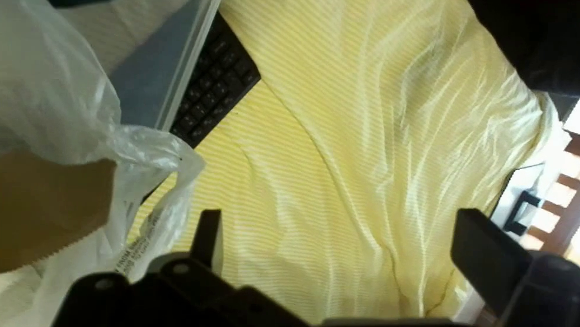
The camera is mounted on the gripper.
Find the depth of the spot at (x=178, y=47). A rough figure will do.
From the look of it, the spot at (x=178, y=47) is 233 mm from the camera.
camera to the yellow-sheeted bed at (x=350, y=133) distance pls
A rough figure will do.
The distance between the camera and the yellow-sheeted bed at (x=350, y=133) comes out to 707 mm.
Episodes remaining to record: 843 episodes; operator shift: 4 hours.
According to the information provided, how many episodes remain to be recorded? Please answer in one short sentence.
There are 843 episodes remaining to be recorded.
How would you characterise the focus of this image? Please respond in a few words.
Somewhat soft and slightly blurry.
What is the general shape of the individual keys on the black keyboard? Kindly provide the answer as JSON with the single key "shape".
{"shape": "square"}
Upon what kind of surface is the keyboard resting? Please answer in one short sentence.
It is resting on a yellow, finely striped fabric.
